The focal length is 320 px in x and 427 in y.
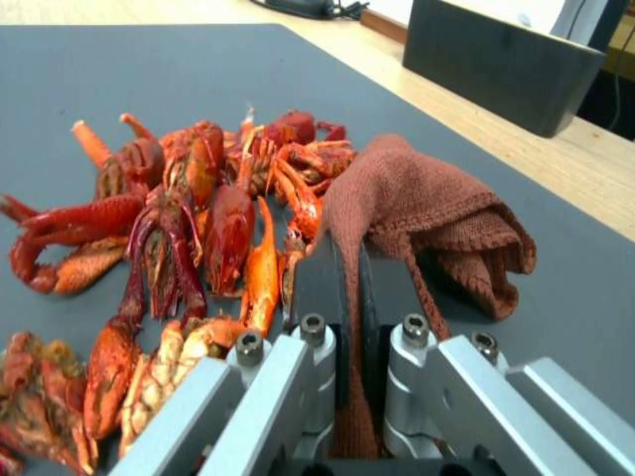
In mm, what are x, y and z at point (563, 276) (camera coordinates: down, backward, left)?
(18, -219, -169)

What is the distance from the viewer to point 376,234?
0.14m

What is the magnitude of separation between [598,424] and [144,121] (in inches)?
11.88

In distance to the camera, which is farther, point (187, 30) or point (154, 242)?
point (187, 30)

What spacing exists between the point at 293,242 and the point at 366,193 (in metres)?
0.07

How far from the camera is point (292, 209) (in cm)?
20.3

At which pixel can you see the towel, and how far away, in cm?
(424,205), 14.0 cm

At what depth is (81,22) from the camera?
419 millimetres

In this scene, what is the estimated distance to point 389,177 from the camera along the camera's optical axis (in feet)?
0.42

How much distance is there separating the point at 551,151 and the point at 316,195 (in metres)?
0.33

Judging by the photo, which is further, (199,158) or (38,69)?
(38,69)

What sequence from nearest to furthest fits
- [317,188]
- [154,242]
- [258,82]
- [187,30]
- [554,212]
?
1. [154,242]
2. [317,188]
3. [554,212]
4. [258,82]
5. [187,30]

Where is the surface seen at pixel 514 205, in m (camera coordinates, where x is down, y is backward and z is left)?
(-0.023, -0.273, -0.168)

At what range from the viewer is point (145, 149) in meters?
0.19

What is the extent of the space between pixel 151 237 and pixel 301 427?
0.12 metres

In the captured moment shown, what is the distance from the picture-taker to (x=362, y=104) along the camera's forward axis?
369 millimetres

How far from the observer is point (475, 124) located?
0.39 m

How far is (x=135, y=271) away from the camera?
156 millimetres
